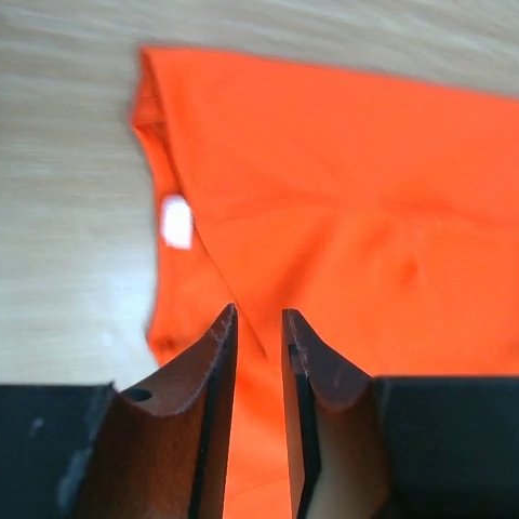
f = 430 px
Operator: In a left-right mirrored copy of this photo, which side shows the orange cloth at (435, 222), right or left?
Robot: Left
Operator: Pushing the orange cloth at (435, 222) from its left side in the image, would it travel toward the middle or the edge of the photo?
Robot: The edge
